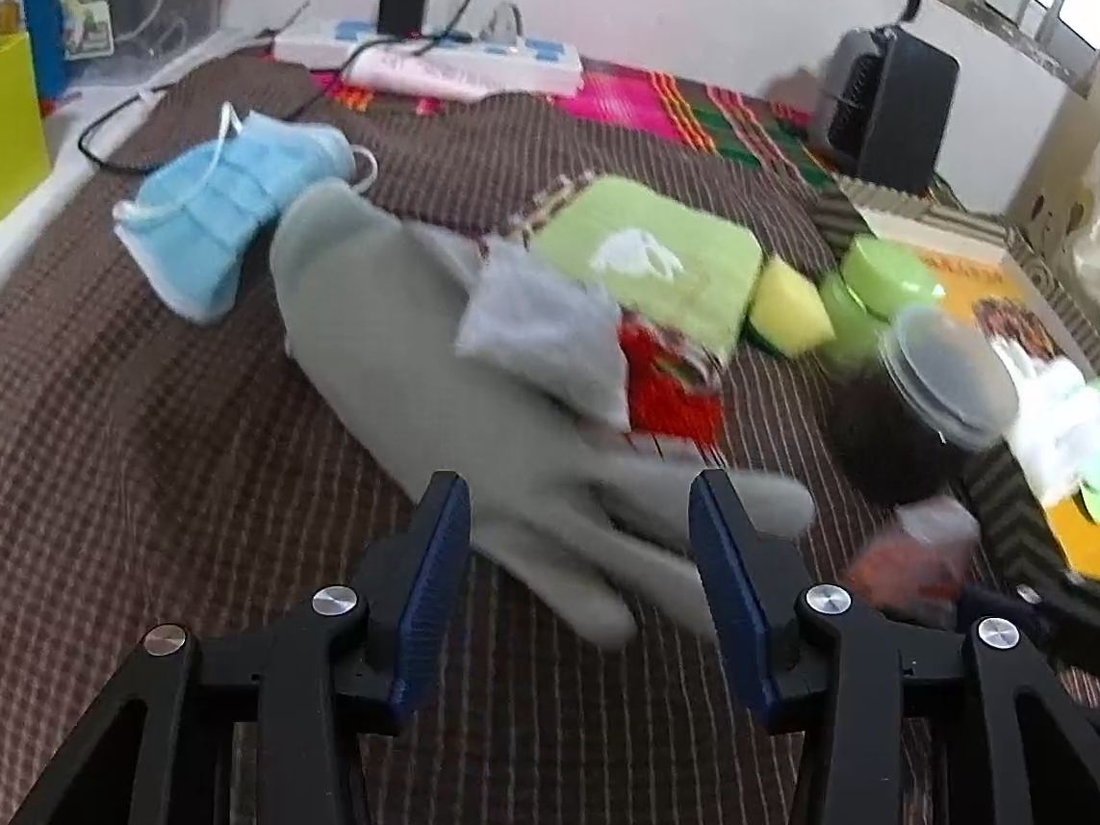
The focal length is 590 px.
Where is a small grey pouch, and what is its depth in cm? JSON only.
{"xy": [545, 343], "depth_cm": 15.6}
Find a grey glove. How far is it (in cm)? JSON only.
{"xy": [424, 352], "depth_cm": 16.6}
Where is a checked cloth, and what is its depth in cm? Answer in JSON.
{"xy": [97, 469], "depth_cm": 14.9}
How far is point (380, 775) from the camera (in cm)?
11.6
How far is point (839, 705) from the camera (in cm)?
5.5
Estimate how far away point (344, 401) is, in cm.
18.2
